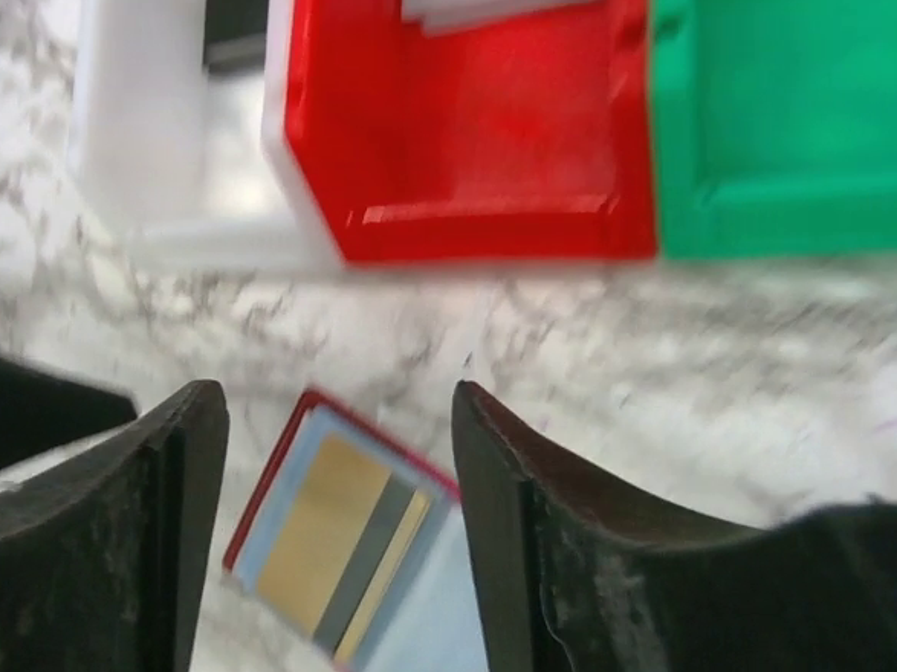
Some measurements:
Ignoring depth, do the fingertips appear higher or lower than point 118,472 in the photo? The fingertips are higher in the photo.
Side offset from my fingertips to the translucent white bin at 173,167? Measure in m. From here, 0.090 m left.
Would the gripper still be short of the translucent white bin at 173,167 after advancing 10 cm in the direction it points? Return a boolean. True
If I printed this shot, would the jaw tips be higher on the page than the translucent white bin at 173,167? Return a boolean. False.
